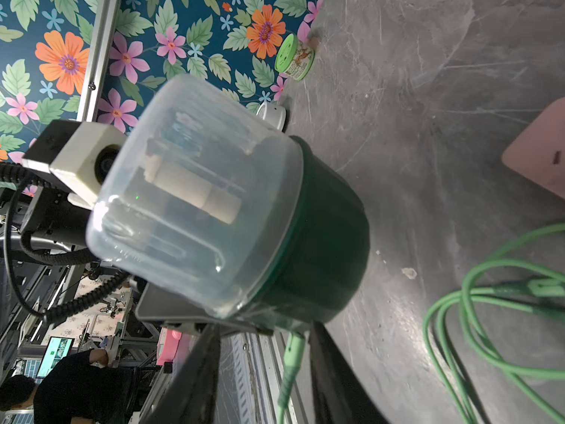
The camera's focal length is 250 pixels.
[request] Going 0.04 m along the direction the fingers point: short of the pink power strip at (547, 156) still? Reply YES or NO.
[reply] YES
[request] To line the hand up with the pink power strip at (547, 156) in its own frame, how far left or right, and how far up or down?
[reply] right: 17.7 cm and up: 3.8 cm
